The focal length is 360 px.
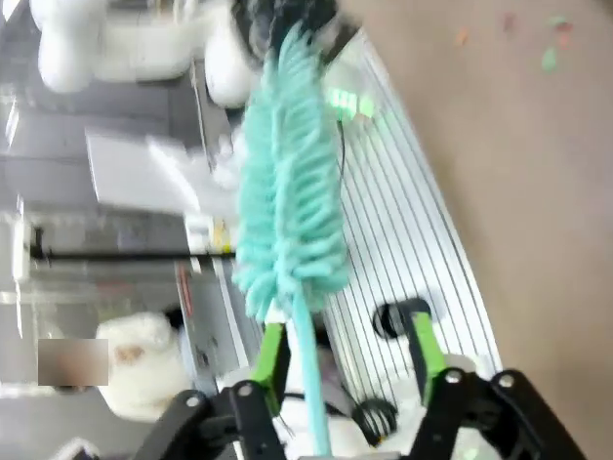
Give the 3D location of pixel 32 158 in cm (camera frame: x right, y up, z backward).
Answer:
(-216.4, 58.2, -218.8)

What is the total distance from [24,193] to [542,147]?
9.626 ft

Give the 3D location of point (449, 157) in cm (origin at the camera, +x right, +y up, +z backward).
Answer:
(22.2, 11.3, -51.5)

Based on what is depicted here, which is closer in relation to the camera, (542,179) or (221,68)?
(542,179)

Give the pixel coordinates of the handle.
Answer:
(306,357)

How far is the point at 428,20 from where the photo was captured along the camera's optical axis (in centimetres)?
52.7

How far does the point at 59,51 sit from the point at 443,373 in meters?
0.698

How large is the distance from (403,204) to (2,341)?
234.8 centimetres

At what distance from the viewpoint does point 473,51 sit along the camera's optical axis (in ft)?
1.526

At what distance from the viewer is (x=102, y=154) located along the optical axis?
850 millimetres

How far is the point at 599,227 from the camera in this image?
32.7cm

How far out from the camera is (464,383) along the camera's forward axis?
0.094 metres

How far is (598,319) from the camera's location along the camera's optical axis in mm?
319

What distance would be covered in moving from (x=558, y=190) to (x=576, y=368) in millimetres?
230

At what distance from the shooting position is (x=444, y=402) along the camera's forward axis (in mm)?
88

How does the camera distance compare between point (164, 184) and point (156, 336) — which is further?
point (156, 336)

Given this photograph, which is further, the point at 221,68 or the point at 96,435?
the point at 96,435

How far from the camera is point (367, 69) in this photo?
66.9 cm
